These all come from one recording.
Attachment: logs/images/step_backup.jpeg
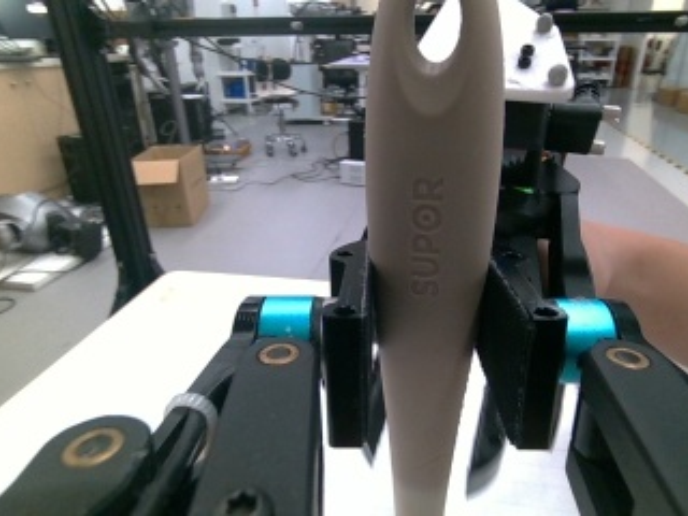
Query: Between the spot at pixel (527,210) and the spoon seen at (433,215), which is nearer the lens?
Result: spoon seen at (433,215)
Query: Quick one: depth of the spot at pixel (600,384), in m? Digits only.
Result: 0.06
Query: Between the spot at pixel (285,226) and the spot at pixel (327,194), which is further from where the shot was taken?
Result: spot at pixel (327,194)
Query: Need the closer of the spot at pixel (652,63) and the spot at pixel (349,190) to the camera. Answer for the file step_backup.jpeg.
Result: spot at pixel (349,190)
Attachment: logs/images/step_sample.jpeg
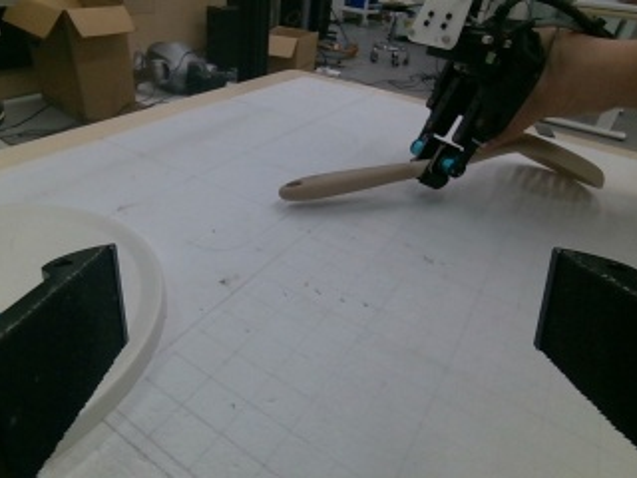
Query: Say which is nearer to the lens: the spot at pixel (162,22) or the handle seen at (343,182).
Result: handle seen at (343,182)
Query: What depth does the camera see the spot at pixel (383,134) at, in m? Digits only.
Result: 0.53
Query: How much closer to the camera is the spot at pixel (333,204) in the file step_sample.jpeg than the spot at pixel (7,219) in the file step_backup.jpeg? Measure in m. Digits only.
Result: 1.81
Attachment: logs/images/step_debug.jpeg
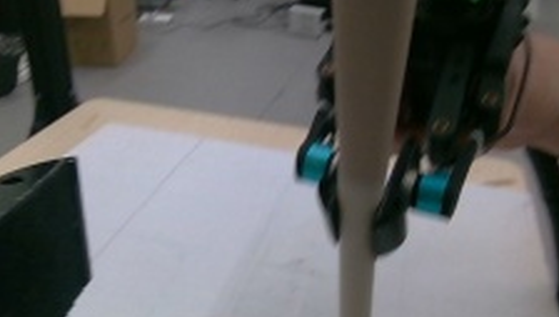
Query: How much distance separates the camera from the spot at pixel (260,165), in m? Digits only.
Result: 0.61
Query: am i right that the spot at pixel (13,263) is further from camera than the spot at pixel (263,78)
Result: nope
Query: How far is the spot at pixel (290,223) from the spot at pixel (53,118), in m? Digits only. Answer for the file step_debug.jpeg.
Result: 1.14
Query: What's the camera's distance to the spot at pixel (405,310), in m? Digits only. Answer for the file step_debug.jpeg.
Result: 0.42
